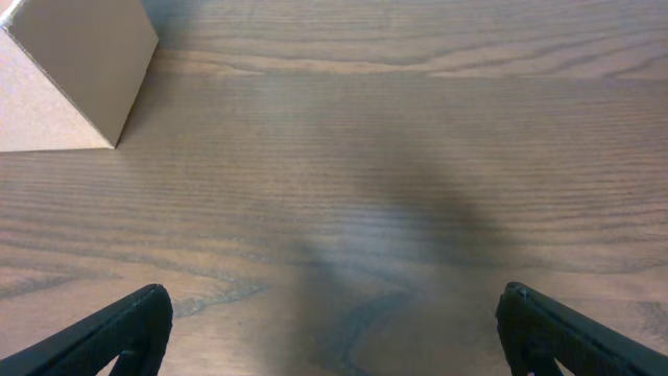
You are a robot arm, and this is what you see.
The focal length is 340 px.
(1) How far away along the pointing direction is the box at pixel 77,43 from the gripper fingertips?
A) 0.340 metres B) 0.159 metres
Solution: B) 0.159 metres
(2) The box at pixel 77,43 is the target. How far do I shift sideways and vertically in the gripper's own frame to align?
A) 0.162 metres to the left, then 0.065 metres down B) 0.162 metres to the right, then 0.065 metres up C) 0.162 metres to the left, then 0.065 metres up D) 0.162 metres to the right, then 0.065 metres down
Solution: C) 0.162 metres to the left, then 0.065 metres up
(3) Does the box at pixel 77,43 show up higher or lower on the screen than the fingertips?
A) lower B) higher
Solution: B) higher
